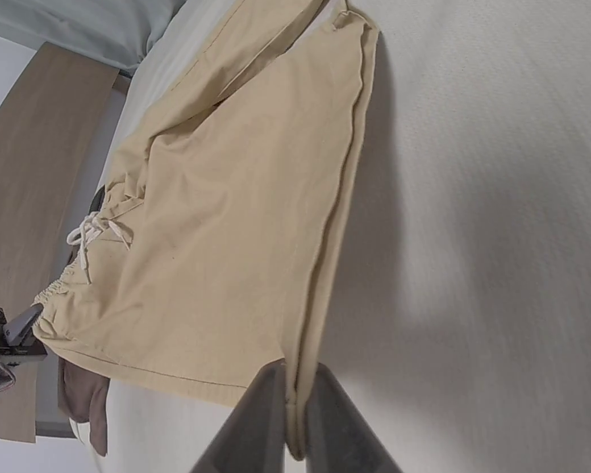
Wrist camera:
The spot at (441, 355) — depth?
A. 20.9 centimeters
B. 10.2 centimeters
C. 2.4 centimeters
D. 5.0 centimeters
B. 10.2 centimeters
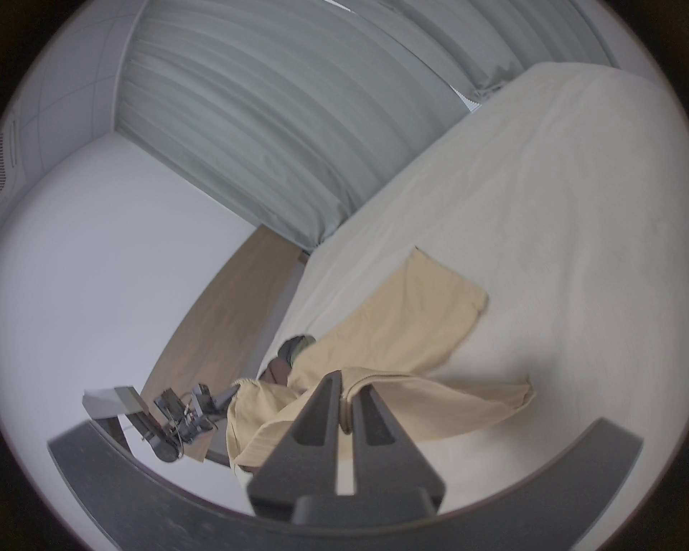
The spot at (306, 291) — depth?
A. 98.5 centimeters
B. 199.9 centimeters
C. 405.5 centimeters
A. 98.5 centimeters
